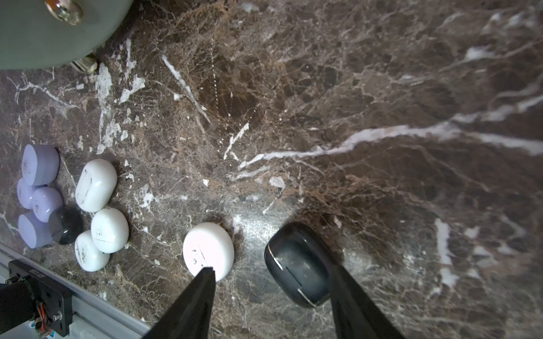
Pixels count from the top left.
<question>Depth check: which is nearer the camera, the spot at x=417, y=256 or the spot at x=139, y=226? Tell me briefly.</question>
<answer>Should be the spot at x=417, y=256.</answer>
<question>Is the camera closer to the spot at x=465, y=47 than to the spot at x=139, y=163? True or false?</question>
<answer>True</answer>
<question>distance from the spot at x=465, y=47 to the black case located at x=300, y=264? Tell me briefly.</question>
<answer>Approximately 15.6 cm.</answer>
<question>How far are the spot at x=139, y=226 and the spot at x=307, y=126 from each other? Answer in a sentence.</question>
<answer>They're about 22.1 cm apart.</answer>
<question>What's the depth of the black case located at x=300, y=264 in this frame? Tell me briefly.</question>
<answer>Estimated at 13.2 cm.</answer>
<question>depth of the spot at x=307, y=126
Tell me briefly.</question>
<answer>Roughly 14.3 cm from the viewpoint.</answer>
